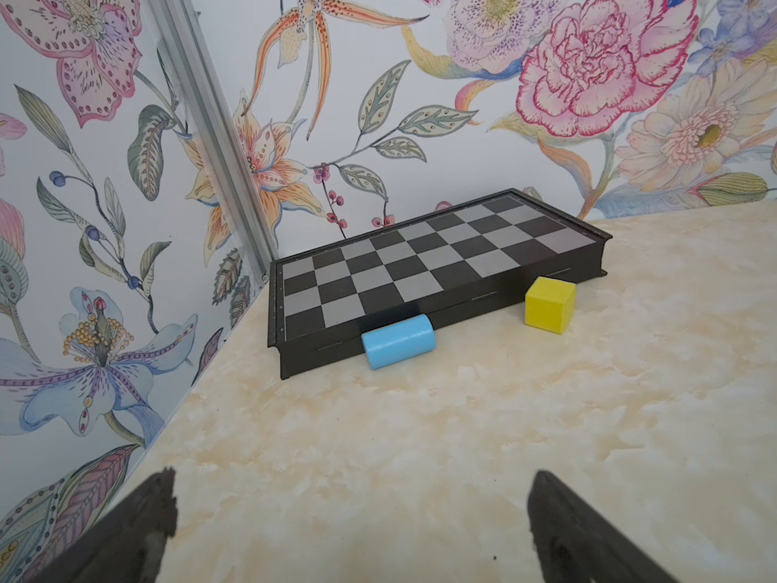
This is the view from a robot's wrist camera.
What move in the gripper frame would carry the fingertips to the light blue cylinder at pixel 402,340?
right by 40 millimeters, then down by 79 millimeters, then forward by 182 millimeters
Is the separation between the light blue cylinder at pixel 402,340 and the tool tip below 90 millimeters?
no
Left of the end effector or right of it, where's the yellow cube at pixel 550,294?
right
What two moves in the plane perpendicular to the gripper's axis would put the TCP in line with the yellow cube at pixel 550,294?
right by 157 millimeters, then down by 46 millimeters
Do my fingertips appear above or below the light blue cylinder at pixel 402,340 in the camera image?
below
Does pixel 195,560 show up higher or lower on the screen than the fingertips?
lower
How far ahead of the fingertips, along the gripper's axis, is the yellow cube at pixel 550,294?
193 millimeters
